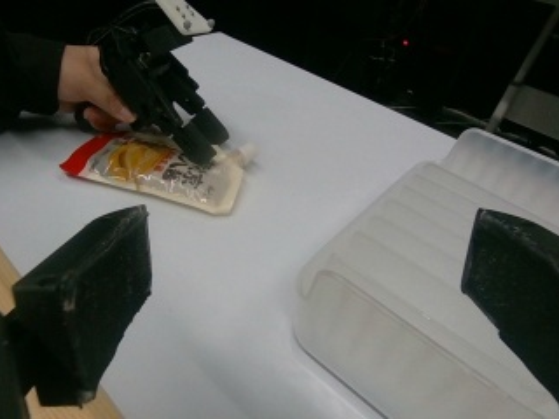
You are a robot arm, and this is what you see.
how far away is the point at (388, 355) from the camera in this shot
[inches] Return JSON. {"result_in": 7.2}
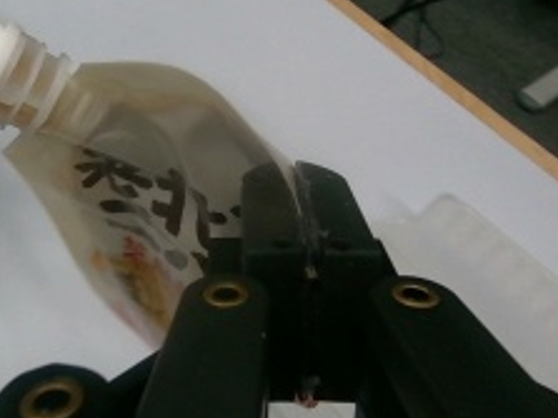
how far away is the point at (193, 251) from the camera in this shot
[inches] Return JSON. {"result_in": 5.1}
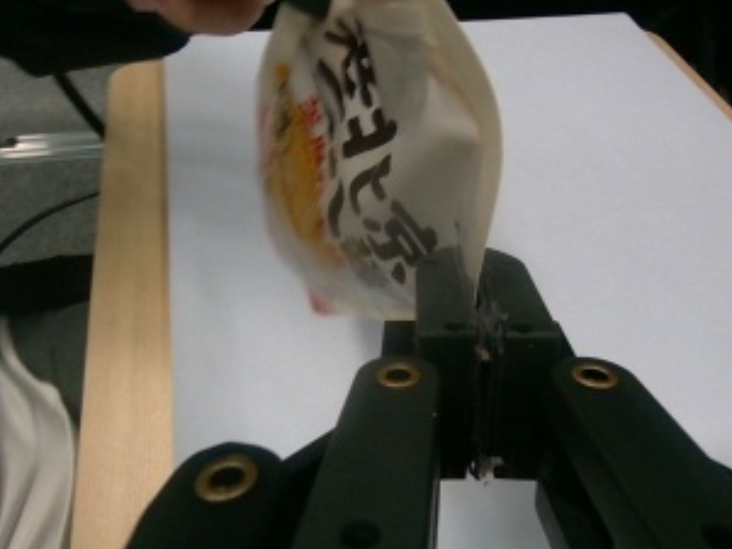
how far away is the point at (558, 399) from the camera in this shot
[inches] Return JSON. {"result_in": 2.7}
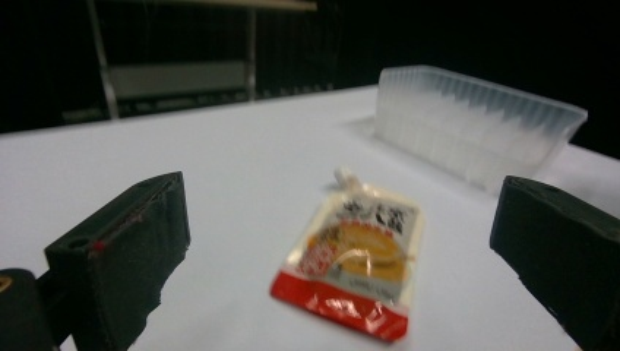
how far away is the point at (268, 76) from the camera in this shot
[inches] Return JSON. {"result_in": 102.7}
